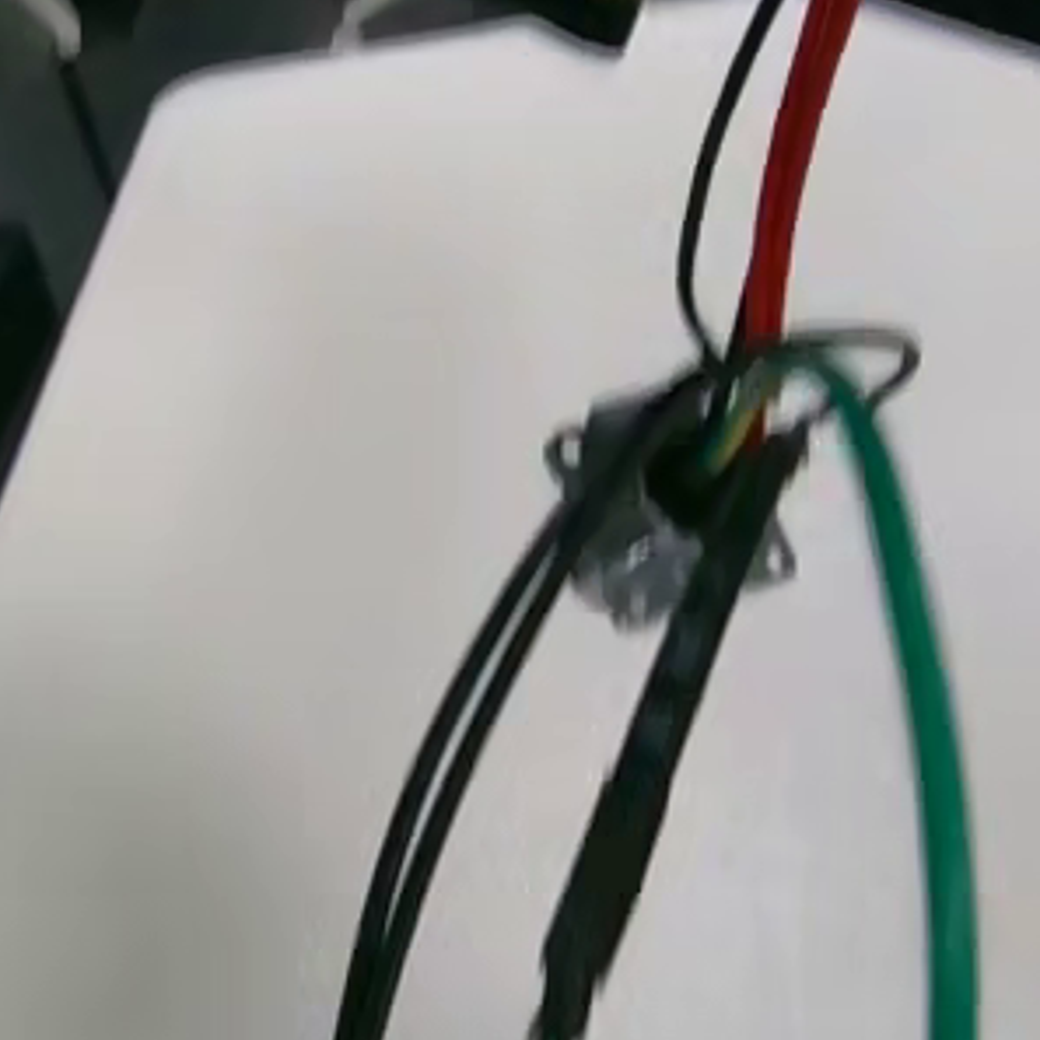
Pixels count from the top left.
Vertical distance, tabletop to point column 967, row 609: 0 inches
